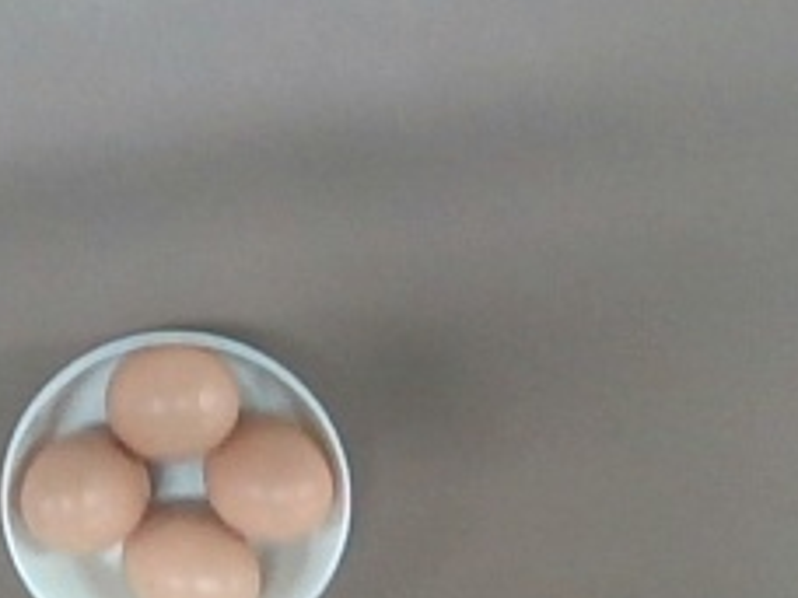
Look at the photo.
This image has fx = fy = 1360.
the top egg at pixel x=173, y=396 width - 4.5 cm.
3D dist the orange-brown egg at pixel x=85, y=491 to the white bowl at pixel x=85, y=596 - 4.6 cm.
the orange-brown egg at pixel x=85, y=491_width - 4.1 cm.
